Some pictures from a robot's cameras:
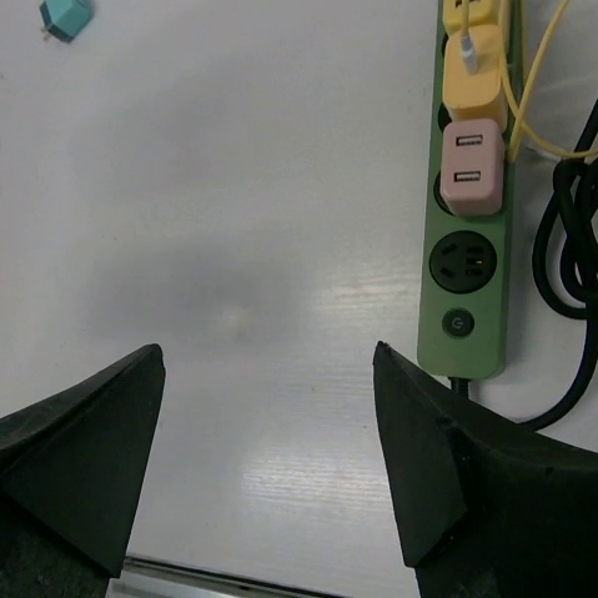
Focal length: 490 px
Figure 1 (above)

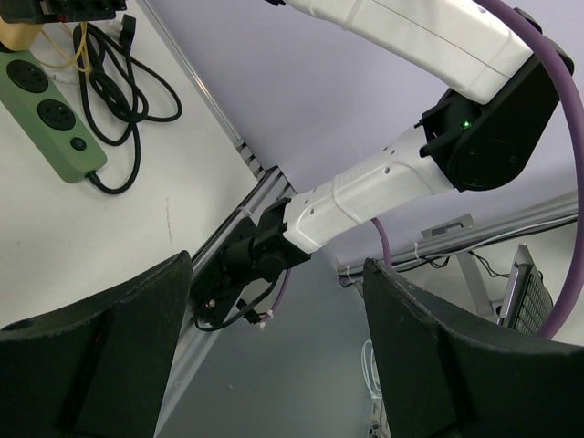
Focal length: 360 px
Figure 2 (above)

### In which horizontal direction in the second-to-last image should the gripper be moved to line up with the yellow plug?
Right.

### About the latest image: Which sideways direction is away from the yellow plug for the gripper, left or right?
Right.

